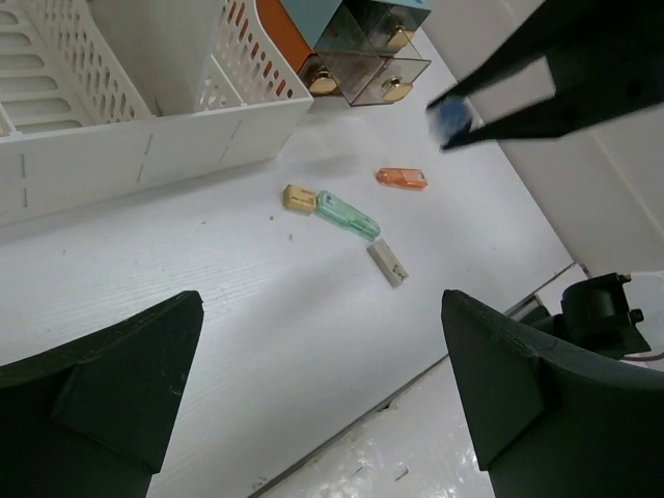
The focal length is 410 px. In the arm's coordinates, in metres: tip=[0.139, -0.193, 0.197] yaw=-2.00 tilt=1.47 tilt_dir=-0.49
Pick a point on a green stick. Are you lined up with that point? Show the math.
Green stick: pixel (348, 214)
Going straight down, the gripper lands at: (187, 403)
Gap right in the picture: about 0.131 m
Gap up in the picture: about 0.213 m
Picture right, in the arm's axes = (cos(yaw), sin(yaw)) = (cos(-2.00), sin(-2.00)) = (-0.416, -0.909)
Picture up, in the arm's axes = (-sin(yaw), cos(yaw)) = (0.909, -0.416)
Move = gap right * picture right + gap up * picture up = 0.131 * (-0.416, -0.909) + 0.213 * (0.909, -0.416) = (0.139, -0.208) m
Goal = tip + move = (0.139, -0.193) + (0.139, -0.208) = (0.278, -0.401) m
Length of the move = sqrt(0.139^2 + (-0.208)^2) = 0.250 m
Lined up (within 0.02 m)? 0.250 >= 0.02, so no
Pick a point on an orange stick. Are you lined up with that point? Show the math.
Orange stick: pixel (402, 178)
Going straight down, the gripper lands at: (187, 403)
Gap right in the picture: about 0.220 m
Gap up in the picture: about 0.308 m
Picture right, in the arm's axes = (cos(yaw), sin(yaw)) = (cos(-2.00), sin(-2.00)) = (-0.416, -0.909)
Picture up, in the arm's axes = (-sin(yaw), cos(yaw)) = (0.909, -0.416)
Move = gap right * picture right + gap up * picture up = 0.220 * (-0.416, -0.909) + 0.308 * (0.909, -0.416) = (0.188, -0.328) m
Goal = tip + move = (0.139, -0.193) + (0.188, -0.328) = (0.327, -0.521) m
Length of the move = sqrt(0.188^2 + (-0.328)^2) = 0.378 m
Lined up (within 0.02 m)? 0.378 >= 0.02, so no
